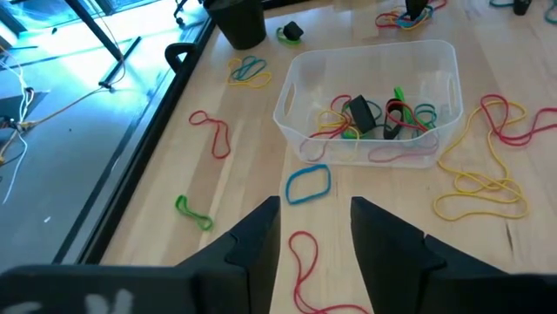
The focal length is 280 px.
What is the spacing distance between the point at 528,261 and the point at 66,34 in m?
4.917

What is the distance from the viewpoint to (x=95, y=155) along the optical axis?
2.031 meters

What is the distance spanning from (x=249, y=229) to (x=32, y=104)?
3.700 m

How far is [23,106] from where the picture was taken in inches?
107.29

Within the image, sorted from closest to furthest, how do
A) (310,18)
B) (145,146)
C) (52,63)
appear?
(145,146) → (310,18) → (52,63)

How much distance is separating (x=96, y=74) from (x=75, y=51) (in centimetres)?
85.5

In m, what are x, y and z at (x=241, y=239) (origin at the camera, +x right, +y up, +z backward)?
(-0.010, -0.020, -0.070)

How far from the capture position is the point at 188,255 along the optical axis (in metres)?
0.346

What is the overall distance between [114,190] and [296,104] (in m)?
0.304

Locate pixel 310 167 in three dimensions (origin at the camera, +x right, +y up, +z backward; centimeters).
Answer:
(3.9, -0.9, -37.3)

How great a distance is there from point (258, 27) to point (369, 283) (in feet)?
1.902

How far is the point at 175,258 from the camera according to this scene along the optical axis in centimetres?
34.9

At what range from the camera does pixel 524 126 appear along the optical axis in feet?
1.061

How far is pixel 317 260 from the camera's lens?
300 mm

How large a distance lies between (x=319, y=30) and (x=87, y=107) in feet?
8.623

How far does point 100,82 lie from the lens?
2.663 m

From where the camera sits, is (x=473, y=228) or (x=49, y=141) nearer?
(x=473, y=228)

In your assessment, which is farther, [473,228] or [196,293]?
[473,228]

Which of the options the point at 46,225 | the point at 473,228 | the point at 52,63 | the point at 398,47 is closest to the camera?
the point at 473,228

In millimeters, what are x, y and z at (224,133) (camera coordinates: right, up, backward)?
(-93, 44, -459)

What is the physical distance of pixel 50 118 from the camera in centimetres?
253.0

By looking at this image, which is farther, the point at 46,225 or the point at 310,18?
the point at 46,225

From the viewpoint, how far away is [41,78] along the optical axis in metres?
3.094
